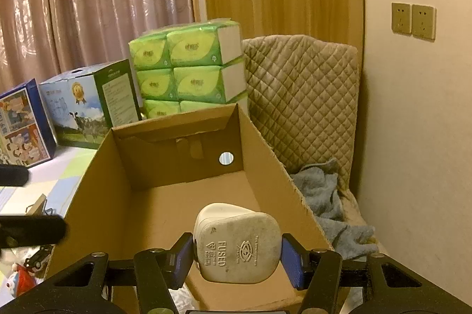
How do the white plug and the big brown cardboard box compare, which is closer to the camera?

the white plug

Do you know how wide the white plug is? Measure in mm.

around 41 millimetres

